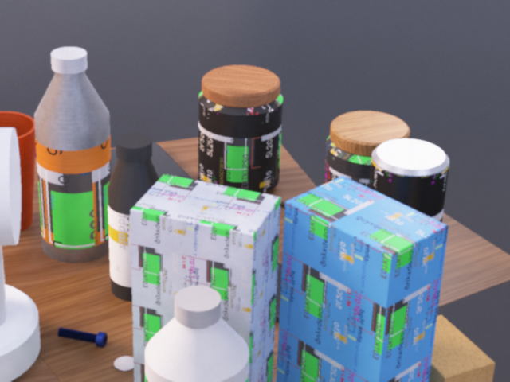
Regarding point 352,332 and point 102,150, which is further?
point 102,150

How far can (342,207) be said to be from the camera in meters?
0.810

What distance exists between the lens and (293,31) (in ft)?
12.131

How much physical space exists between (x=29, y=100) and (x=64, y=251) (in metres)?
2.185

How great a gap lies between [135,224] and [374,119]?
37.5 cm

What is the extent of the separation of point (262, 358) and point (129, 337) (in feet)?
0.464

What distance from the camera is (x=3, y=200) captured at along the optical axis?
0.817m

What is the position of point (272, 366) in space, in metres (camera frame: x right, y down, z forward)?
(0.013, 0.135, 0.893)

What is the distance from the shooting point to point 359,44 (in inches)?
142.37

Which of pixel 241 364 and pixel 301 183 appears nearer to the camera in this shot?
pixel 241 364

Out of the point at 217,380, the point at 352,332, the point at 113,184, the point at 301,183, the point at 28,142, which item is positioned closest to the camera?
the point at 217,380

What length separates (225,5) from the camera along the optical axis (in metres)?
3.898

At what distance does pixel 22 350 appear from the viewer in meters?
0.890

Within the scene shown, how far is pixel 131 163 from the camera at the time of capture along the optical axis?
37.16 inches

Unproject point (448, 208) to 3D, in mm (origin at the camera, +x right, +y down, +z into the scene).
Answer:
(448, 42, 2697)

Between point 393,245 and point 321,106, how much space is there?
2.440 meters

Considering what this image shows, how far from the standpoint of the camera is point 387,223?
31.21 inches

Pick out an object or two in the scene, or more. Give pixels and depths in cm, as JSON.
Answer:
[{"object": "bottle", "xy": [72, 162], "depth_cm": 100.1}, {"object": "bolt", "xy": [84, 337], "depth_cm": 93.5}]
